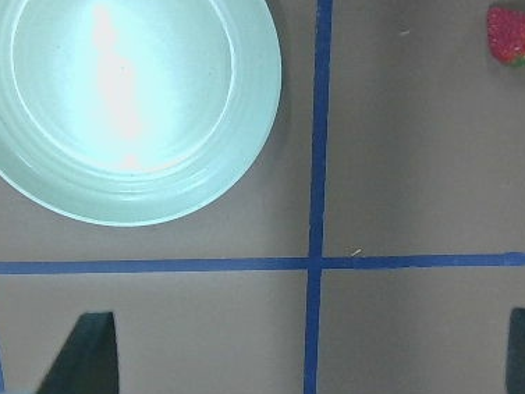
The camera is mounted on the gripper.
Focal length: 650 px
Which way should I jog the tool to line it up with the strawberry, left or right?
Right

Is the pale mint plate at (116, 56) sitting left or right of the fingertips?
Left

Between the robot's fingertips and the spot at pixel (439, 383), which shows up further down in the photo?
The spot at pixel (439, 383)

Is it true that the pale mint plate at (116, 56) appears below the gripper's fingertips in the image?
No

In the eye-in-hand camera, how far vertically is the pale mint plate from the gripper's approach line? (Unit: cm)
Up 5.4 cm

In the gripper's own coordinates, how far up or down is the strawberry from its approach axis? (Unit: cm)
Up 6.9 cm

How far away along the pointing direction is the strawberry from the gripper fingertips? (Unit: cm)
24.9 cm

